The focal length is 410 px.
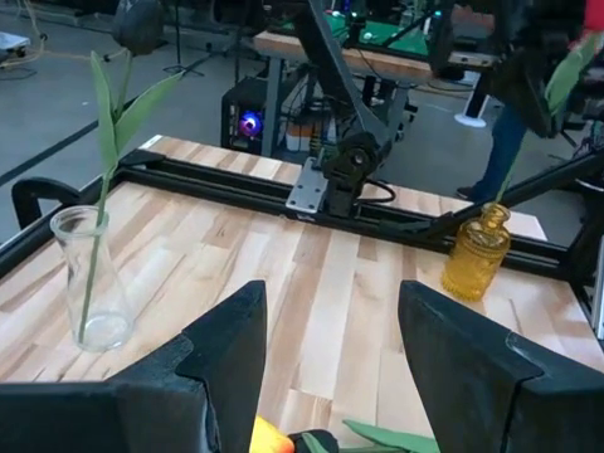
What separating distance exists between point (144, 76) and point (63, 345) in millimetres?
3742

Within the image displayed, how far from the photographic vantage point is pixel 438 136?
11.536ft

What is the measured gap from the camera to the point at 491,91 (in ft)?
1.312

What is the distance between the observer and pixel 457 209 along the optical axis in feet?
2.483

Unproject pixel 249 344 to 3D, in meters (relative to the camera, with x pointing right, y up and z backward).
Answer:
(-0.011, -0.024, -0.082)

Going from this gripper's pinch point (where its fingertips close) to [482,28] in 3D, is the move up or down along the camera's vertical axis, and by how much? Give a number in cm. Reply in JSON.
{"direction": "up", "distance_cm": 19.7}

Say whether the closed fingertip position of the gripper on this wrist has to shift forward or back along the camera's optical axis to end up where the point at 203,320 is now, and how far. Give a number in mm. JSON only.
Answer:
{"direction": "back", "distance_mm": 29}

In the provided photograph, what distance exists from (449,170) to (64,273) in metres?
2.849

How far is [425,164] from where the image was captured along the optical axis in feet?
9.862

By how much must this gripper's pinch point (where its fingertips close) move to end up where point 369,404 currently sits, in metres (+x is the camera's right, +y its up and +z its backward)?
(0.059, -0.158, -0.296)

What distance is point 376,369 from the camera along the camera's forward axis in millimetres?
441

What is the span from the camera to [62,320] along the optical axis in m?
0.436

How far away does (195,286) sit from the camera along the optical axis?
1.660ft

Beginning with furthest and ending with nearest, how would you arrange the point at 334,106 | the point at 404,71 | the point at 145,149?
the point at 404,71 > the point at 145,149 > the point at 334,106

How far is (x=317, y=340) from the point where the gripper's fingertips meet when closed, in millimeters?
369

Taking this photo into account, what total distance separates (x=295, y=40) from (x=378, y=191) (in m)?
1.247

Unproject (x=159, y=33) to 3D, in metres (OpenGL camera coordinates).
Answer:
(-0.113, 0.153, -0.321)

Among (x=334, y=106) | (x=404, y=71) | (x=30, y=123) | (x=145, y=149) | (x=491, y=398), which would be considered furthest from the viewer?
(x=30, y=123)

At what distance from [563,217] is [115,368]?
2.851 metres

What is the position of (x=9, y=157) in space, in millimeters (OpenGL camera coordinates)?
(-1685, 395, -2302)

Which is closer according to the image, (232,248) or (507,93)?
(507,93)

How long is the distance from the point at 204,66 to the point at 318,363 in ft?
14.461

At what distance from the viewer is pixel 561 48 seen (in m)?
0.371

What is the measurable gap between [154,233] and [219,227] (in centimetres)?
9.4

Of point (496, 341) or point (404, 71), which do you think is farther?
point (404, 71)

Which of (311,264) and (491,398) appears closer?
(491,398)

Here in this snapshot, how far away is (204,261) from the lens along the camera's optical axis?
1.790 feet
